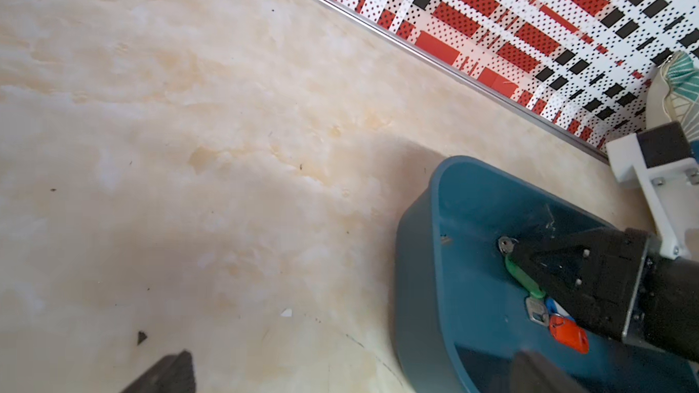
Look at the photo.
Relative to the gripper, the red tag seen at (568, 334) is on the right.
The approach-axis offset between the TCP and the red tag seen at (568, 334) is 0.153 m.
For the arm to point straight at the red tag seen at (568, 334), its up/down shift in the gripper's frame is 0.170 m down.
